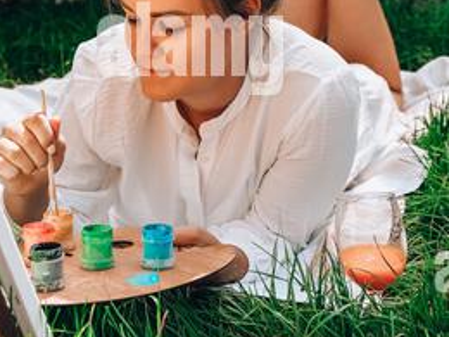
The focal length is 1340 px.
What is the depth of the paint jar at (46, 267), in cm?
202.1
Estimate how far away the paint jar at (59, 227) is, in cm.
222.5
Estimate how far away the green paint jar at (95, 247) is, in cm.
209.6
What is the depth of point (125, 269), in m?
2.087
